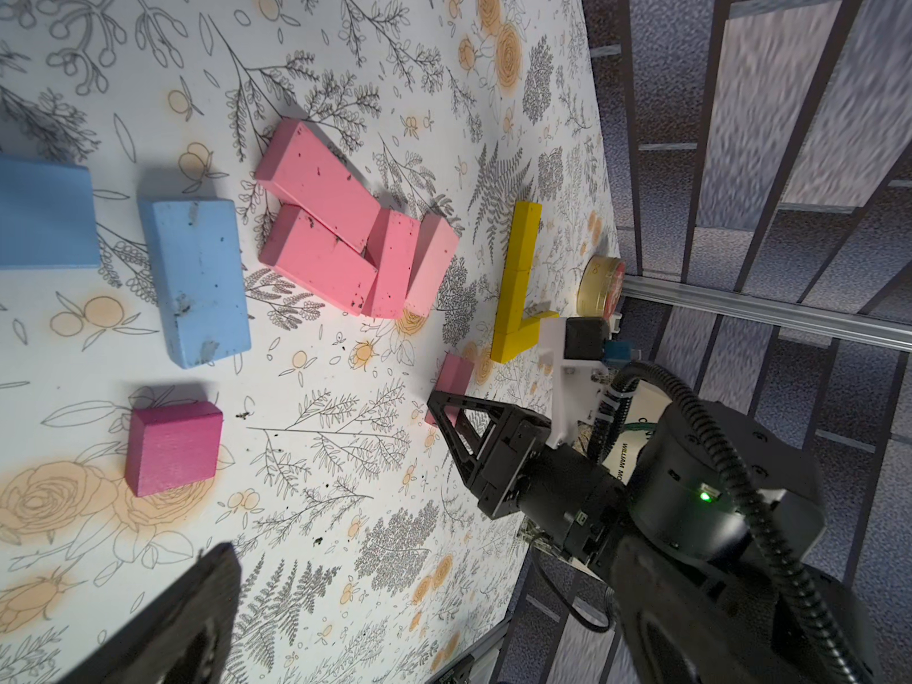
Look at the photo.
Does the TCP fall short of the block @ (455, 372) after 20 in along its heading? Yes or no?
Answer:
no
What is the depth value of the magenta cube @ (174, 448)?
Answer:
The distance from the camera to the magenta cube @ (174, 448) comes out to 6.1 in.
L/R offset to the block @ (455, 372) from the tips?
Answer:
Laterally, the block @ (455, 372) lies away from the gripper tips by 1.2 in to the right.
is the magenta cube @ (174, 448) more right than the gripper fingers
Yes or no?
Answer:
no
